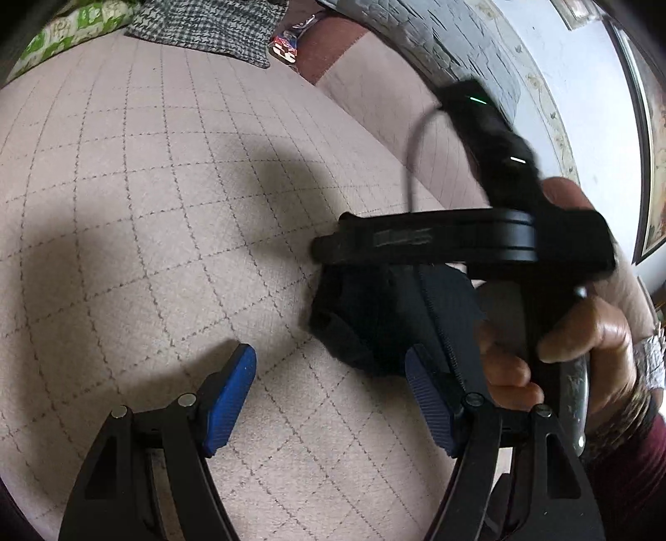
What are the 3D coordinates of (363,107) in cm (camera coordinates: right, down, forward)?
(6.9, -36.7, 45.4)

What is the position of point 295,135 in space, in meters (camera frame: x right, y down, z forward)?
(-0.039, -0.156, 0.246)

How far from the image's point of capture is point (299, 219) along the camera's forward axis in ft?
0.64

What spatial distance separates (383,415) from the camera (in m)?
0.16

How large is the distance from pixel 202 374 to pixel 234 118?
0.705 ft

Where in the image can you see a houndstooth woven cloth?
(207, 29)

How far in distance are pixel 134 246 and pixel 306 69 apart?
507mm

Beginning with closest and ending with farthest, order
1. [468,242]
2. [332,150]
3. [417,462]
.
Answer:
[468,242]
[417,462]
[332,150]

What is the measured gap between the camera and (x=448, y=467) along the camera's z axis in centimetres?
18.8

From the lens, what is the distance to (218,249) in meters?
0.14

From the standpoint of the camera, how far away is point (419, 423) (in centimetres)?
18.7

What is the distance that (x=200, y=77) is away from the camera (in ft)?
0.59

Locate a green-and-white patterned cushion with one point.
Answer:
(70,33)

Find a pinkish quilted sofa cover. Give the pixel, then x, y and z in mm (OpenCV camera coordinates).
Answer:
(166, 187), at (-99, -55, 123)

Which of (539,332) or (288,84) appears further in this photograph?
(288,84)

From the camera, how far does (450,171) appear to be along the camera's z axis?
0.55 metres

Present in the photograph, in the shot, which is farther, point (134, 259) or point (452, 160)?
point (452, 160)

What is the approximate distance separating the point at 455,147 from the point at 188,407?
67.1 centimetres

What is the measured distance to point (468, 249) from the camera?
81 mm

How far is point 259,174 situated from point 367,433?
206mm
